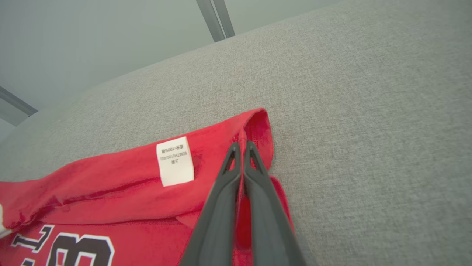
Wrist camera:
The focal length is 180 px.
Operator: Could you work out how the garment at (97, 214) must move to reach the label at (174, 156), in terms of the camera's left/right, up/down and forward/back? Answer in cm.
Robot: 8 cm to the right, 5 cm up, 2 cm back.
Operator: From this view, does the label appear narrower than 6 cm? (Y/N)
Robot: Y.
